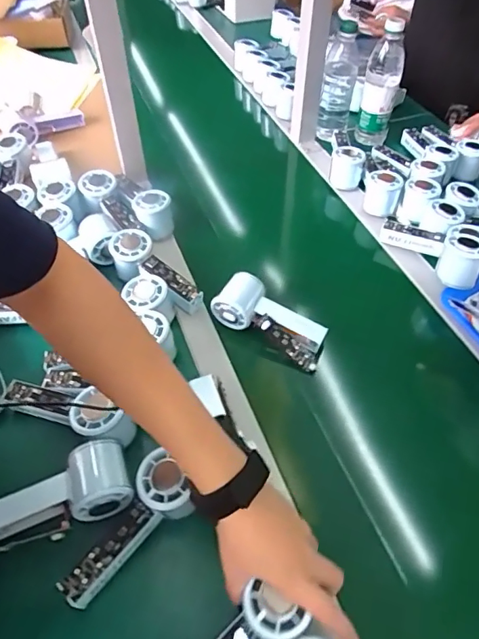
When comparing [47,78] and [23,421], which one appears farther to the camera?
[47,78]

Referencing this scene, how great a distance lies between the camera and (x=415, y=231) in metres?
0.702

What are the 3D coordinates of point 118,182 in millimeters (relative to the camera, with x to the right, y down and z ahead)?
(-193, -220, 744)

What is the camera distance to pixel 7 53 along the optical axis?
41.21 inches

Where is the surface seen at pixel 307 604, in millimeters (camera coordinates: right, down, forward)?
(55, 223, 395)

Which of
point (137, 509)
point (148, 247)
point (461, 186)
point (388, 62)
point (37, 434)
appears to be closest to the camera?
point (137, 509)

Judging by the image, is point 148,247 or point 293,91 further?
point 293,91

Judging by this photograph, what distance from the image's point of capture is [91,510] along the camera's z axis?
1.566 feet

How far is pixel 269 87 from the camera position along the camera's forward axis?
970 millimetres

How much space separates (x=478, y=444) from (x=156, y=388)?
0.539 meters

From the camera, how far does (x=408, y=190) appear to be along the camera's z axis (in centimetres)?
73.4

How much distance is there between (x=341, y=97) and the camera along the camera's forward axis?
2.753 ft

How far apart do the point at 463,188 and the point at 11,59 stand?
1024 millimetres

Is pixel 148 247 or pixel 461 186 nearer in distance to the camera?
pixel 148 247

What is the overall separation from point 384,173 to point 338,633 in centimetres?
62.3

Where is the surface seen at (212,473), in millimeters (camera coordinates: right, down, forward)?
(-19, 114, 366)

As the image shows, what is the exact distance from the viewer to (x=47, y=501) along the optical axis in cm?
48.9

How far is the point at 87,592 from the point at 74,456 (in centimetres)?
11.9

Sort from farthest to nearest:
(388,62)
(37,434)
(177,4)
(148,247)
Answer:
(177,4) → (388,62) → (148,247) → (37,434)

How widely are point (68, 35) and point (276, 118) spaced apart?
0.582m

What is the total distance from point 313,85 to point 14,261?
0.733 m

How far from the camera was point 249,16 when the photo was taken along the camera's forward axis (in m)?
1.265

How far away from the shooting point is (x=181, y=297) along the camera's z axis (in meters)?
0.635
